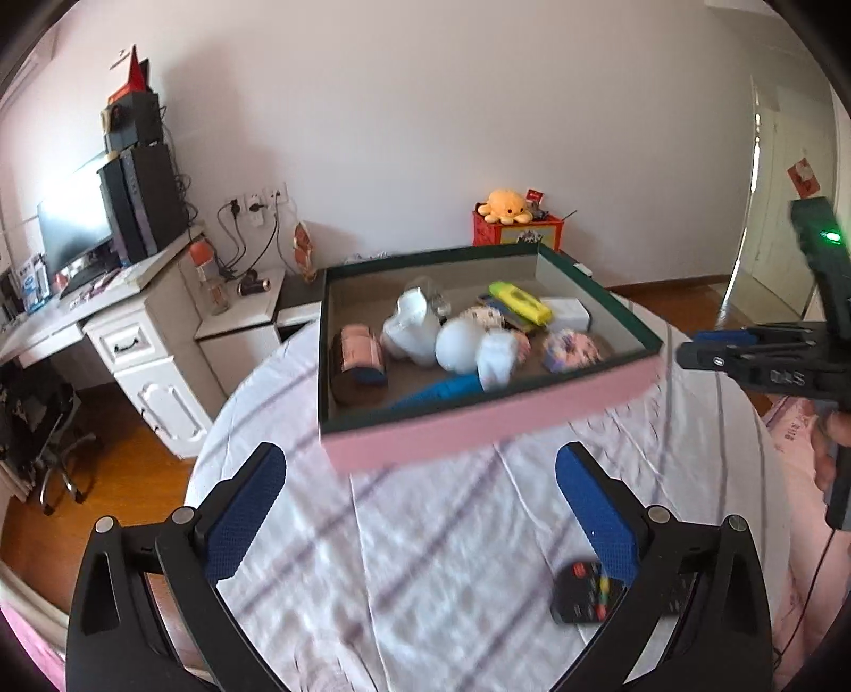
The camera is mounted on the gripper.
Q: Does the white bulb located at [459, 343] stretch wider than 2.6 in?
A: no
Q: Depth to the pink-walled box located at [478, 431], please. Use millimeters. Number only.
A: 222
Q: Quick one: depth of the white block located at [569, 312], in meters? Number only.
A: 0.322
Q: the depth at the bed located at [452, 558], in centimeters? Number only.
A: 16.8
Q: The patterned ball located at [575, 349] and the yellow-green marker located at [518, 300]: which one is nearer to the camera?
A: patterned ball
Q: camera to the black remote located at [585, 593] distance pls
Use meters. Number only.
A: 0.130
